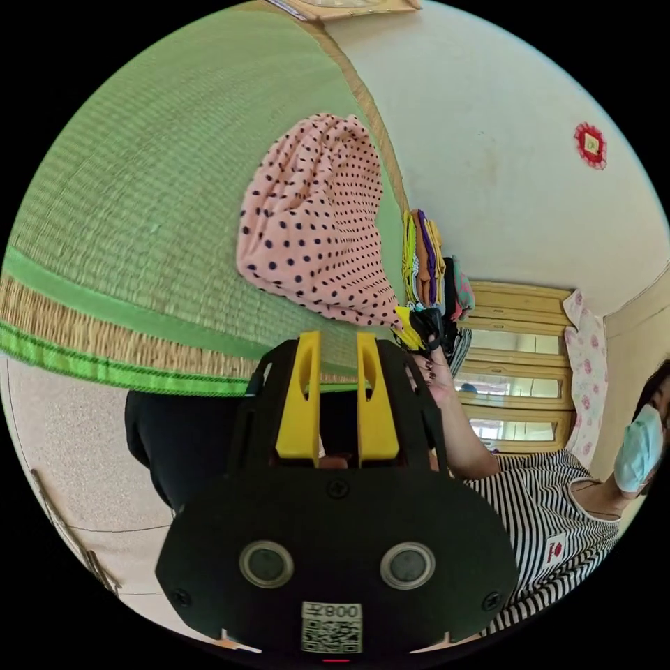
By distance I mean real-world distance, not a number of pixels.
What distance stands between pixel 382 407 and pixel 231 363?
126 mm

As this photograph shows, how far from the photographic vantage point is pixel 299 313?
21.9cm

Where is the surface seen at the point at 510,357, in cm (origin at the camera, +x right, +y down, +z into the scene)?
(146.7, 13.6, 128.3)

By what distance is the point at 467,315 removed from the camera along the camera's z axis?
4.016ft

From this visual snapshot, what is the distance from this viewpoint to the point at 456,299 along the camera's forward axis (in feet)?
3.75

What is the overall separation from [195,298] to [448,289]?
136.2cm

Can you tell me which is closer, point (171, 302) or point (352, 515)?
point (352, 515)

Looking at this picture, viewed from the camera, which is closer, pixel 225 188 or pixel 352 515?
pixel 352 515

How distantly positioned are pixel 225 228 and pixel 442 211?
49.78 inches

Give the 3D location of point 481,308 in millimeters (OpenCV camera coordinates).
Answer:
(1259, -295, 1446)

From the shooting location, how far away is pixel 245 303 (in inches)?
6.12

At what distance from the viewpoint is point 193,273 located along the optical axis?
11.2cm

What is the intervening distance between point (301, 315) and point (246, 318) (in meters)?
0.07

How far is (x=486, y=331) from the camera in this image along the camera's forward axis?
4.626ft

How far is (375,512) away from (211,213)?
0.20 m

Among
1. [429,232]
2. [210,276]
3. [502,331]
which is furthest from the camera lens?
[502,331]

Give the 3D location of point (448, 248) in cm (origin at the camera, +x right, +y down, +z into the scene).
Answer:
(83.6, -70.5, 125.7)

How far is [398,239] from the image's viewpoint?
2.279ft

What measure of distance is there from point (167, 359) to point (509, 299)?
208.5 centimetres

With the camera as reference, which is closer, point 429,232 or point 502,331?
point 429,232

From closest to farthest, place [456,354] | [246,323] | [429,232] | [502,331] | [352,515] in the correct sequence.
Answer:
[352,515] → [246,323] → [429,232] → [456,354] → [502,331]

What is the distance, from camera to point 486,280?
4.887 ft

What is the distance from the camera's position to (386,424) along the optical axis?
7.1cm
